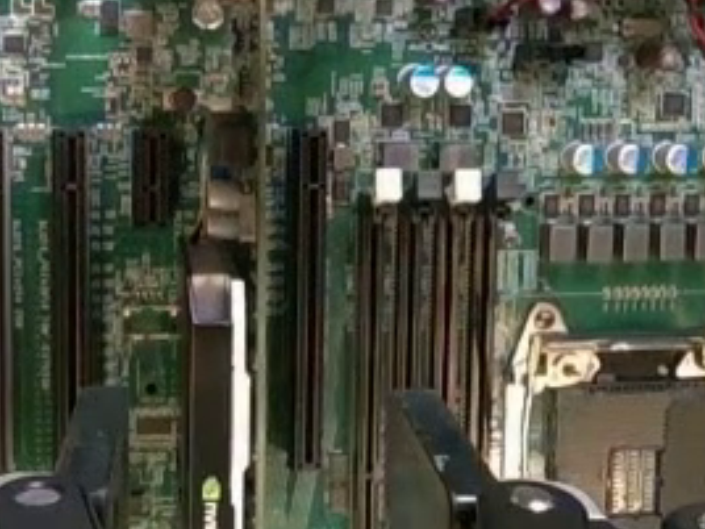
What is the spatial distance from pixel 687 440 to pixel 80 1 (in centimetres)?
20.7

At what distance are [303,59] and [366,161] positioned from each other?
3.2 cm

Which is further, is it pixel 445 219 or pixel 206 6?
pixel 445 219

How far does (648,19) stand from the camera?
0.291 meters

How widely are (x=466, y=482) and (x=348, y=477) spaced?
0.173 meters

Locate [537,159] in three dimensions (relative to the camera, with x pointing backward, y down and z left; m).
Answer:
(-0.290, -0.029, -0.049)

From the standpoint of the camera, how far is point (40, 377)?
0.869 feet

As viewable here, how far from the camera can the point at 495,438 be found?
0.300 meters

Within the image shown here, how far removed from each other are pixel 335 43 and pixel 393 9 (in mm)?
18

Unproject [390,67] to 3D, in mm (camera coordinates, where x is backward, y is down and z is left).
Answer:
(-276, -52, -10)

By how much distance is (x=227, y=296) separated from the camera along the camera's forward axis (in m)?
0.215

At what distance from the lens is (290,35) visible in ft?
0.879

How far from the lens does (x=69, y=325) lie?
0.862 ft

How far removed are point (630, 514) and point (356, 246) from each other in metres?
0.111

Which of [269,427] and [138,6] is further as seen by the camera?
[269,427]

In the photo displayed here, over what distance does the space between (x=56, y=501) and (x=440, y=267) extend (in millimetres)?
187

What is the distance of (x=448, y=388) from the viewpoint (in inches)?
11.47

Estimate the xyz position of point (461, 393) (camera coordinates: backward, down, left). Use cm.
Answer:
(-29.5, 3.4, -2.8)

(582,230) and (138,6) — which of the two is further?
(582,230)

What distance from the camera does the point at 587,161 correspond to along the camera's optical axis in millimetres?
287

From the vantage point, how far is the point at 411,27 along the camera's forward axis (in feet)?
0.904
